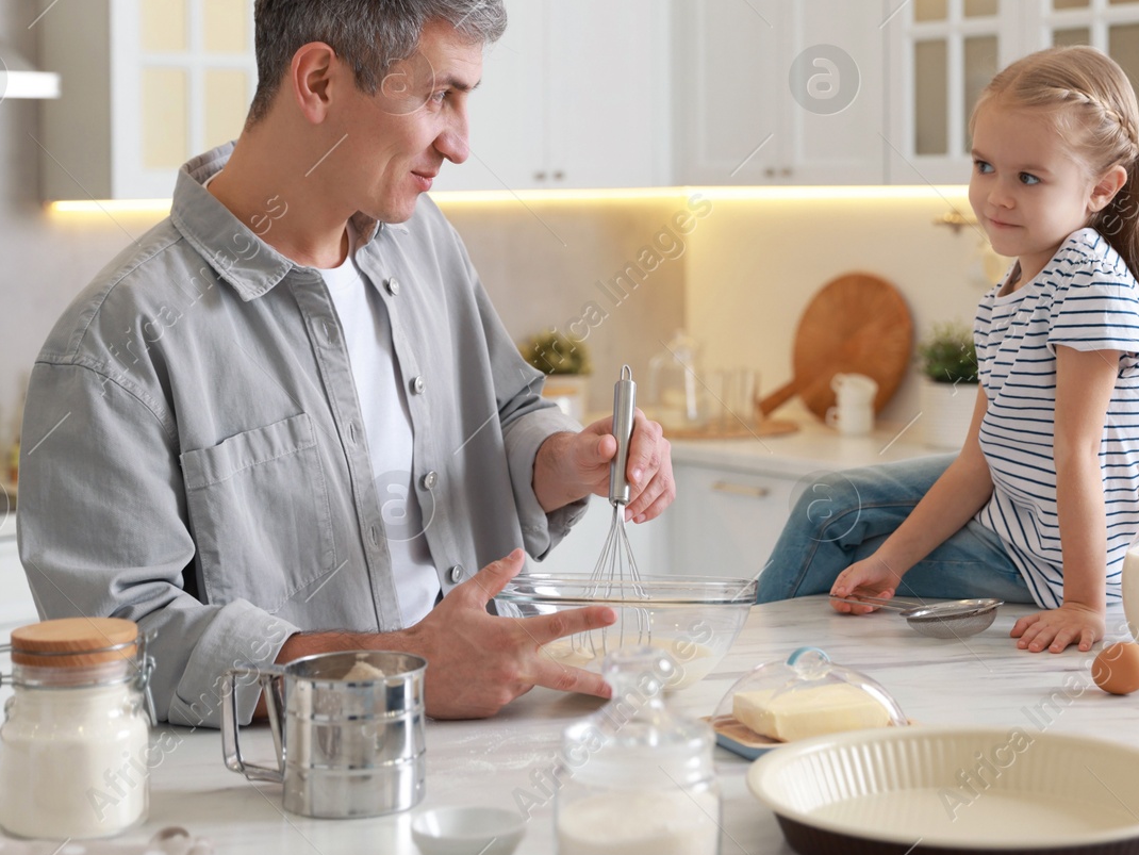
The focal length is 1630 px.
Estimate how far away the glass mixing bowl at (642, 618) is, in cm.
128.9
